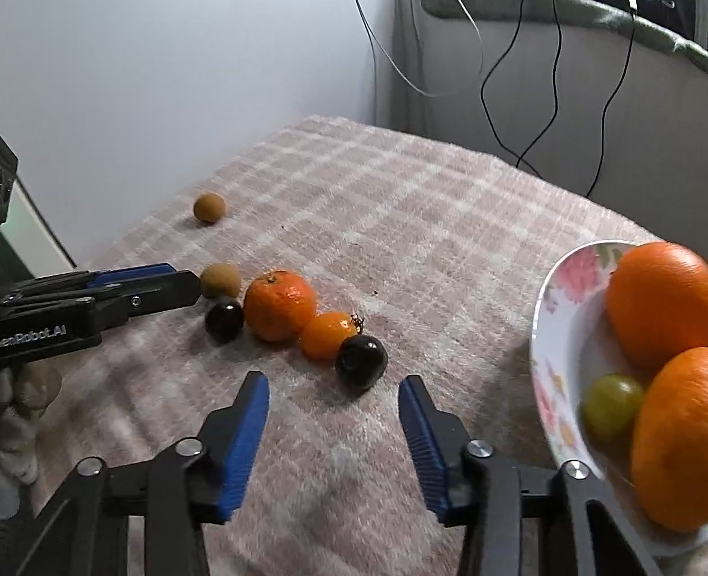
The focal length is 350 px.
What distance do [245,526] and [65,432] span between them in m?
0.135

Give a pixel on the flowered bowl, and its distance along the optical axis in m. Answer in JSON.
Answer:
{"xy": [560, 300], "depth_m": 0.152}

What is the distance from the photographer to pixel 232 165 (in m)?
0.340

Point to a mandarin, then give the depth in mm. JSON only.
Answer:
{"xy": [279, 304], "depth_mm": 170}

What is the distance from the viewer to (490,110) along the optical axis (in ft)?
1.610

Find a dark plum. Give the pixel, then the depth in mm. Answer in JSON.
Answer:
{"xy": [362, 361], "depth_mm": 151}

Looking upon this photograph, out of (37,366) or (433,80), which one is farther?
(433,80)

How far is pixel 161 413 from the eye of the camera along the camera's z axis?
155 millimetres

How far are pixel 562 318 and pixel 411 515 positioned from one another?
0.378 feet

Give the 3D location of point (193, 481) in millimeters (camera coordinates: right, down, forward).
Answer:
(-36, 44, 63)

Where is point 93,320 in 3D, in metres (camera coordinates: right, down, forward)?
(-0.100, 0.012, 0.105)

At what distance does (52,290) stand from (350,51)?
0.504m

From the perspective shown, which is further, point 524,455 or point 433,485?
point 524,455

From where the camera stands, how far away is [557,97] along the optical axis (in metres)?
0.398

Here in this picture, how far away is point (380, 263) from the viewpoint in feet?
0.722

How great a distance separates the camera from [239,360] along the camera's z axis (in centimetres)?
17.7

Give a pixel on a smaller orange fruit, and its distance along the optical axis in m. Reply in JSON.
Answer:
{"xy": [328, 336], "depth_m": 0.167}

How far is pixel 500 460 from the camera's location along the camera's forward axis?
0.230ft

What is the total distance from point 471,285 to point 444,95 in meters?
0.493

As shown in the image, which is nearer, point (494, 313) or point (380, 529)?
point (380, 529)

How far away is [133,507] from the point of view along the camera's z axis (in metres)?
0.056

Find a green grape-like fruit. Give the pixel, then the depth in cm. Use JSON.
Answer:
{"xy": [612, 409], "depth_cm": 10.9}
